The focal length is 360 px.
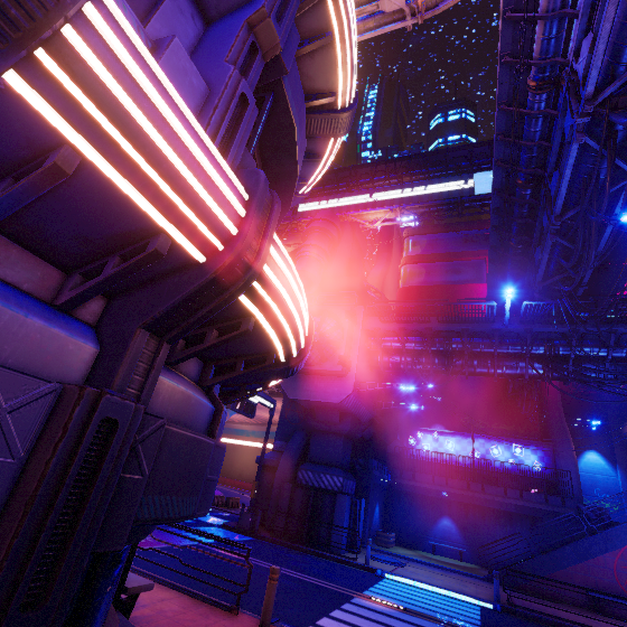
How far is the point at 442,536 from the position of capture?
27.2 m

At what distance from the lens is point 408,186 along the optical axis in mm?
51257

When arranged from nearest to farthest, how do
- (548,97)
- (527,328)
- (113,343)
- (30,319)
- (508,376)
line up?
1. (30,319)
2. (113,343)
3. (548,97)
4. (527,328)
5. (508,376)

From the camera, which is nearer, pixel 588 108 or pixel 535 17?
pixel 588 108

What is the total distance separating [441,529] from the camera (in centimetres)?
2746

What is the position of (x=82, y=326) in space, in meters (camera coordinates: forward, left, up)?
(2.43, 1.59, -0.08)

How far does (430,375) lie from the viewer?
80.4 ft

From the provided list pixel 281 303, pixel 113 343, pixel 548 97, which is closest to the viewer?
pixel 113 343

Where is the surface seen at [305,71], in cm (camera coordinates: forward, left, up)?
(555, 14, 387)

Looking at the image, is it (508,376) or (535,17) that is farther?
(508,376)

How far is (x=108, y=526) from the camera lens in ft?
6.65

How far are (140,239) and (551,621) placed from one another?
65.7 ft

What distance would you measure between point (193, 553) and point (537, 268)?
20.3 m

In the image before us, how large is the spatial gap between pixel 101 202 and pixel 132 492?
5.61ft

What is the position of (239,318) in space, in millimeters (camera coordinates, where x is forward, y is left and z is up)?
(3162, 662, -37)

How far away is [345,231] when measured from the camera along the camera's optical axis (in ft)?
111

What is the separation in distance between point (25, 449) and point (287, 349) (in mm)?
2584

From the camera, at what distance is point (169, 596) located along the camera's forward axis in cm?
837

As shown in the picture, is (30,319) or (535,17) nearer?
(30,319)

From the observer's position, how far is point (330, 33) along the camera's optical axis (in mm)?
5097

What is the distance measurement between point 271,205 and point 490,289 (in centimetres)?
2796

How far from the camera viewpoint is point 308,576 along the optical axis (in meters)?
13.9

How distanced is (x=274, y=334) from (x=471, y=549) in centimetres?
3040
